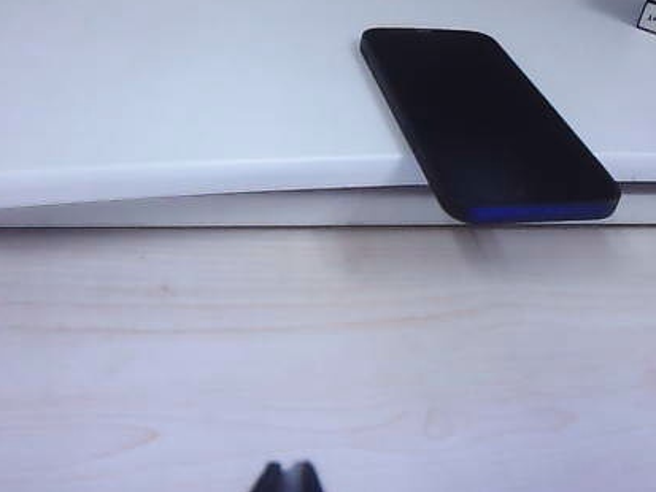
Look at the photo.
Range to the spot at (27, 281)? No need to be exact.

Roughly 32 cm from the viewpoint.

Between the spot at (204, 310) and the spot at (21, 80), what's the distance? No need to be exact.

Somewhere around 13 cm.

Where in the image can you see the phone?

(486, 121)

